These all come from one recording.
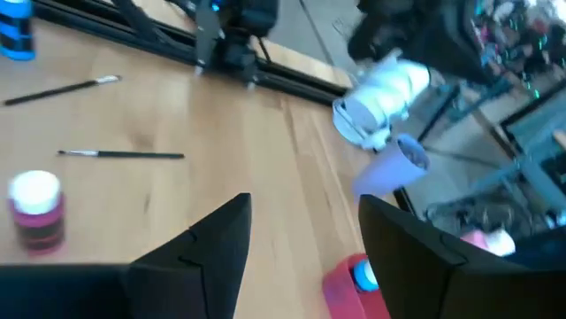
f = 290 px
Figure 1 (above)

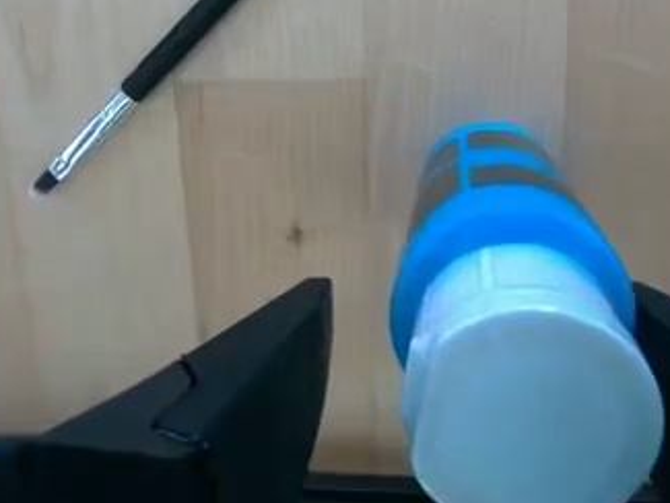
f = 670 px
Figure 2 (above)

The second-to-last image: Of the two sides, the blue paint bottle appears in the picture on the left.
